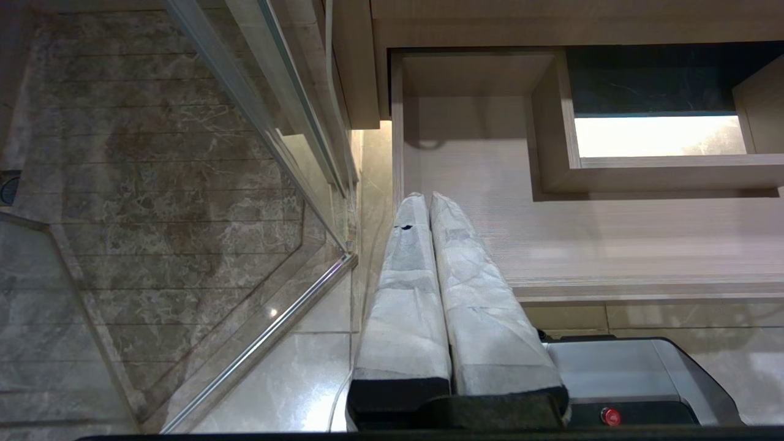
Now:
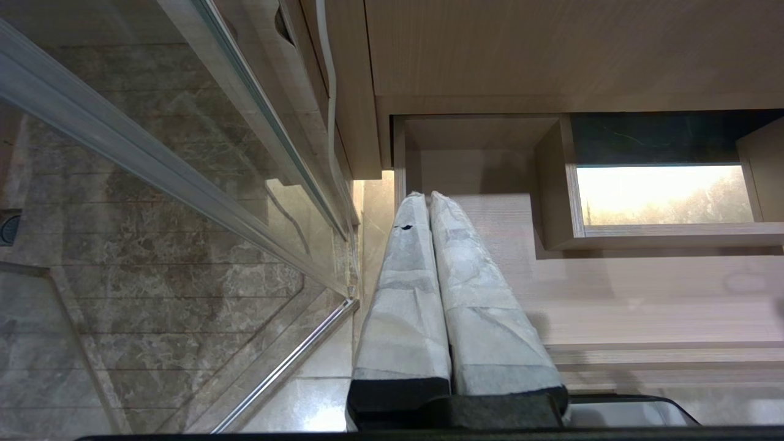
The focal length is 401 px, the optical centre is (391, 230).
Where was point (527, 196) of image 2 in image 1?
[524, 141]
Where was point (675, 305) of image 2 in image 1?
[672, 246]
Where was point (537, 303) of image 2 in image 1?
[533, 243]
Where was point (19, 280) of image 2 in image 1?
[18, 232]
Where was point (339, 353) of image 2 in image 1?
[338, 307]
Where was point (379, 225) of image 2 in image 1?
[377, 184]
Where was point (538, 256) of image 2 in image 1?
[535, 198]
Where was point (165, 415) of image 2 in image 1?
[163, 369]
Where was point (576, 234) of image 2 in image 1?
[572, 165]
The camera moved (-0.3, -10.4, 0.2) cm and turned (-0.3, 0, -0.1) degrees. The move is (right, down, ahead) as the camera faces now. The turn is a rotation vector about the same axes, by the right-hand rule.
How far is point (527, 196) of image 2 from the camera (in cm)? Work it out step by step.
Same point in image 1: (524, 141)
Lens distortion: small
With the camera's turn undone = (524, 141) rotated by (0.3, 0, 0.1) degrees = (524, 139)
Parallax in y = 139 - 196 = -57 px
Pixels from centre = 139 - 230 = -91 px
Depth = (focal length * move down - pixels from centre * move ahead) / parallax = (401 * (-10.4) - (-91) * 0.2) / (-57) = (-4170.4 - (-18.2)) / (-57) = -4152.2 / (-57) = 72.8 cm
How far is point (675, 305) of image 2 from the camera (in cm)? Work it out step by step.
Same point in image 1: (672, 246)
Lens distortion: small
With the camera's turn undone = (672, 246) rotated by (0.3, 0, 0.1) degrees = (672, 244)
Parallax in y = 244 - 305 = -61 px
Pixels from centre = 244 - 230 = 14 px
Depth = (focal length * move down - pixels from centre * move ahead) / parallax = (401 * (-10.4) - 14 * 0.2) / (-61) = (-4170.4 - 2.8) / (-61) = -4173.2 / (-61) = 68.4 cm
